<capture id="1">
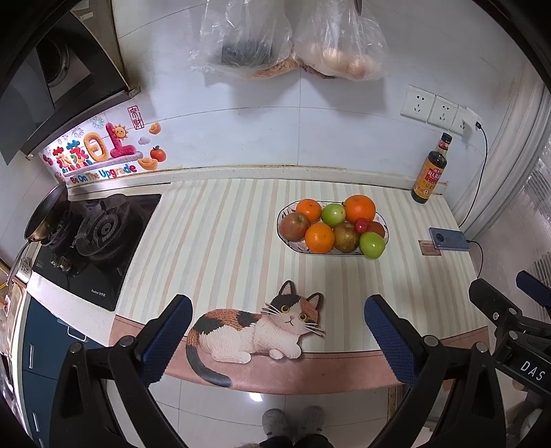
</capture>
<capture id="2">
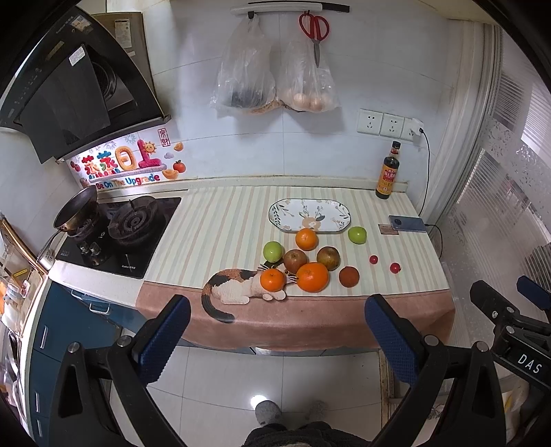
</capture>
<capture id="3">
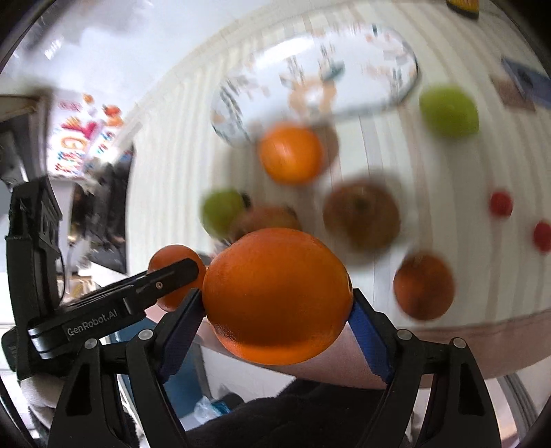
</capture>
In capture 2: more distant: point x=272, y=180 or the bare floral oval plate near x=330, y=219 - point x=272, y=180
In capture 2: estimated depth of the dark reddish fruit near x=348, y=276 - 53.0 cm
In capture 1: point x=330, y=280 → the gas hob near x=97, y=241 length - 68.6 cm
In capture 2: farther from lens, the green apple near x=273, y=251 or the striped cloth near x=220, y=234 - the striped cloth
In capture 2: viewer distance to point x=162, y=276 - 58.6 cm
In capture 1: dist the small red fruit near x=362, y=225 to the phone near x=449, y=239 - 34.3 cm
